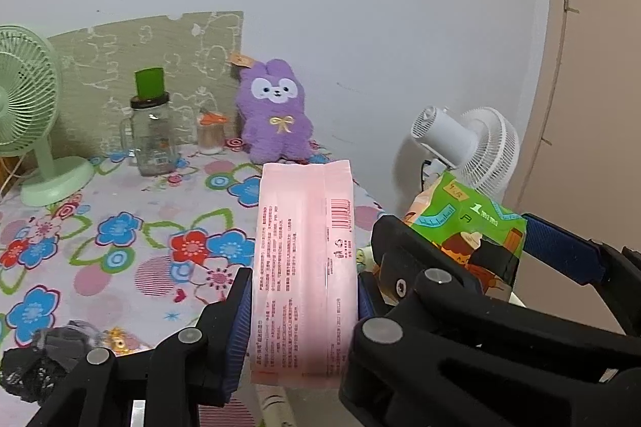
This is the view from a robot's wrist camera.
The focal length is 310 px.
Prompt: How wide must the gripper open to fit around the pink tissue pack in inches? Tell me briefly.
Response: Roughly 1.4 inches.

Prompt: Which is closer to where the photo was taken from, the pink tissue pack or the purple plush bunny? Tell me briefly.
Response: The pink tissue pack, I think.

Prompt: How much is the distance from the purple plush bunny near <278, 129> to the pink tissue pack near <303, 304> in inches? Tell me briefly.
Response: It's about 18.9 inches.

